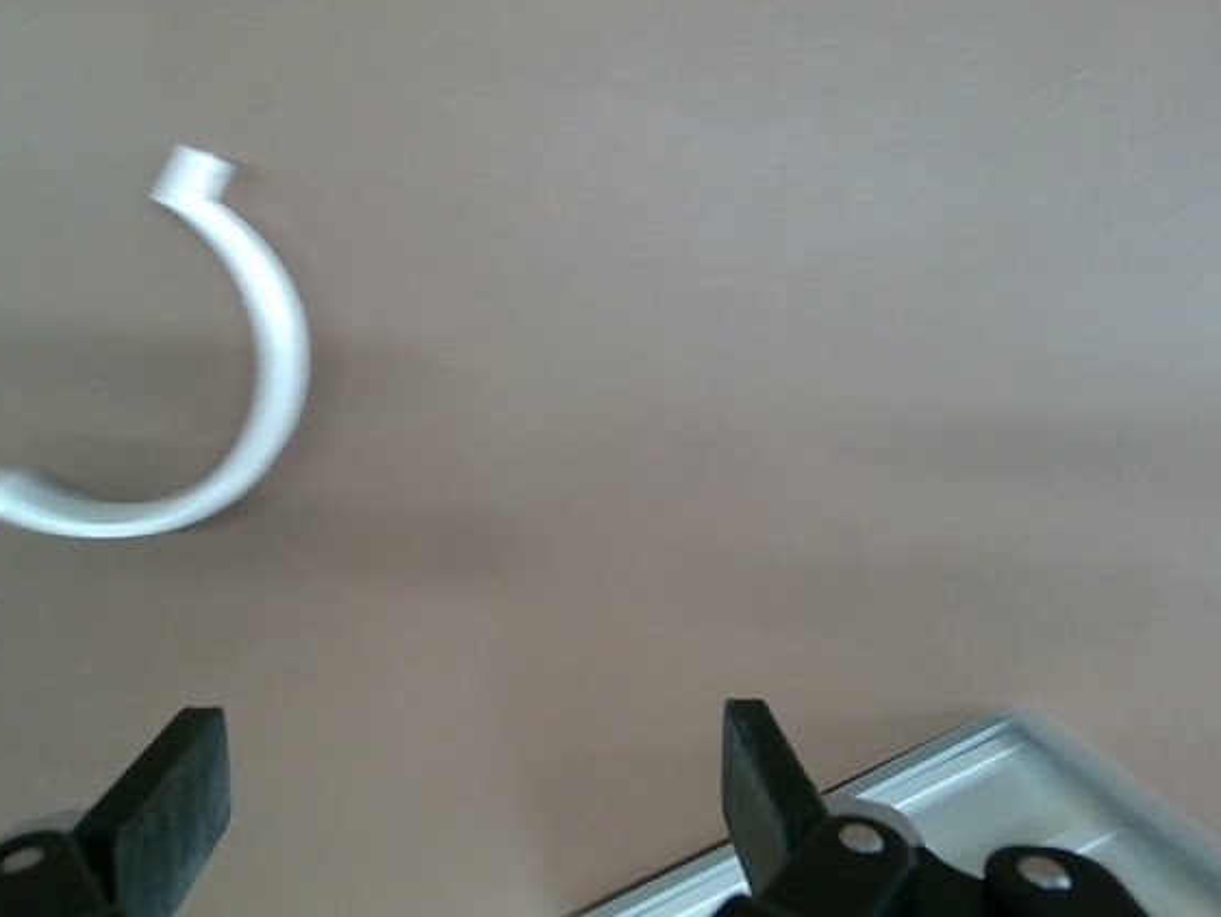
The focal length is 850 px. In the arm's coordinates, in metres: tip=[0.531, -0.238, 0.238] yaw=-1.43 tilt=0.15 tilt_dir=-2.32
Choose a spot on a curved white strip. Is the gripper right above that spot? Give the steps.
Curved white strip: pixel (27, 498)
Going straight down, the gripper lands at: (461, 434)
Offset right in the picture ≈ -0.191 m
Offset up in the picture ≈ -0.016 m
Picture right, in the arm's axes = (cos(yaw), sin(yaw)) = (cos(-1.43), sin(-1.43)) = (0.140, -0.990)
Picture up, in the arm's axes = (-sin(yaw), cos(yaw)) = (0.990, 0.140)
Move = offset right × picture right + offset up × picture up = -0.191 × (0.140, -0.990) + (-0.016) × (0.990, 0.140) = (-0.043, 0.187) m
New position = tip + move = (0.531, -0.238) + (-0.043, 0.187) = (0.488, -0.051) m
Distance to move = √((-0.043)² + 0.187²) = 0.192 m
Lined up (within 0.02 m)? 0.192 ≥ 0.02, so no
